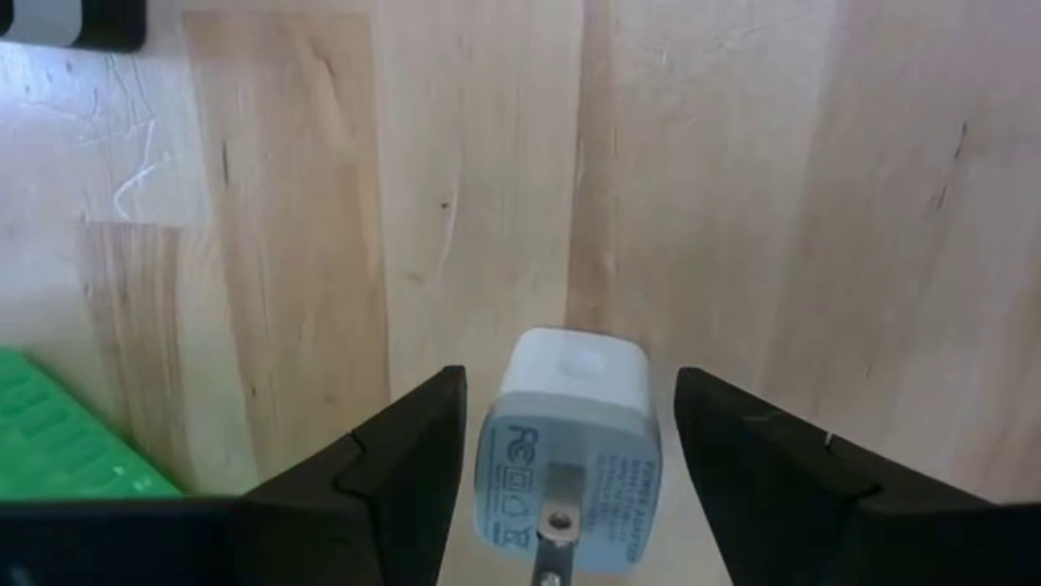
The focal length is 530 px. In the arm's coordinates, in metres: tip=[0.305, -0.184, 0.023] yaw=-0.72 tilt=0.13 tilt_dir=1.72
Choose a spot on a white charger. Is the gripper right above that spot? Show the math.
White charger: at (560, 448)
Where the gripper would land: (573, 389)
Gap right in the image: about -0.002 m
Gap up in the image: about -0.003 m
Image right, in the arm's axes = (cos(yaw), sin(yaw)) = (cos(-0.72), sin(-0.72)) = (0.752, -0.659)
Image up, in the arm's axes = (-sin(yaw), cos(yaw)) = (0.659, 0.752)
Move = gap right * image right + gap up * image up = -0.002 * (0.752, -0.659) + (-0.003) * (0.659, 0.752) = (-0.003, -0.001) m
Target = tip + move = (0.305, -0.184) + (-0.003, -0.001) = (0.302, -0.185) m
Length of the move = sqrt((-0.003)^2 + (-0.001)^2) = 0.003 m
Lined up (within 0.02 m)? 0.003 < 0.02, so yes
